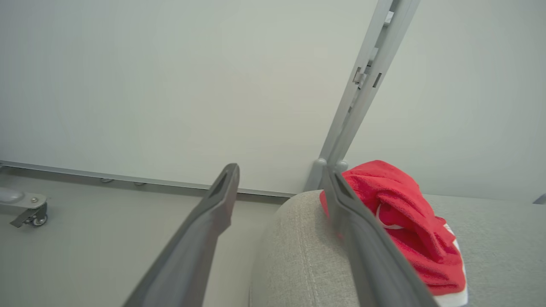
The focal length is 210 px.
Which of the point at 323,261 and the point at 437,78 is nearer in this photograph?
the point at 323,261

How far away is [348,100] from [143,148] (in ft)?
1.854

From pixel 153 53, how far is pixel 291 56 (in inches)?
11.77

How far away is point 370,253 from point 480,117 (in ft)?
2.491

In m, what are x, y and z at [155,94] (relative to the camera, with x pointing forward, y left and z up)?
(0.493, 0.279, 0.142)

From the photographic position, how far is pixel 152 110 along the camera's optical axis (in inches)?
20.27

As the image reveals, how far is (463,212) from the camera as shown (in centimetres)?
34.4

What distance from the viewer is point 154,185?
0.723 metres

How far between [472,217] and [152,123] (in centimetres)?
69.6

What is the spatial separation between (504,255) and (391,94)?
383mm

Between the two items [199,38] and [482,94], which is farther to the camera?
[482,94]

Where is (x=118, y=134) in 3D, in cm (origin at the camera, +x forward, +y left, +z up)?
(54.7, 41.1, 5.3)

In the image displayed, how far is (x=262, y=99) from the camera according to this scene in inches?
20.24

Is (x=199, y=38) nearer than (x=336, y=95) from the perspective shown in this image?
Yes

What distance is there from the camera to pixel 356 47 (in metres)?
0.460

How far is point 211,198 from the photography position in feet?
0.285

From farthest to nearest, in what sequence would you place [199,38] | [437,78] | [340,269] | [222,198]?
[437,78], [199,38], [340,269], [222,198]

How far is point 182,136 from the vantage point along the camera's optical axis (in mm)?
561

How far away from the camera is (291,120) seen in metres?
0.549

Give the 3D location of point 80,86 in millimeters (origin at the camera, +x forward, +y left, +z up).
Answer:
(470, 449, 159)

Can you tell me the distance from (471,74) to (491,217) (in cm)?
36.1

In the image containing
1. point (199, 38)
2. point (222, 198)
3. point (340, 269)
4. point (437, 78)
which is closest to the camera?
point (222, 198)

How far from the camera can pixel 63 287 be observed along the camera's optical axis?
43.5 cm
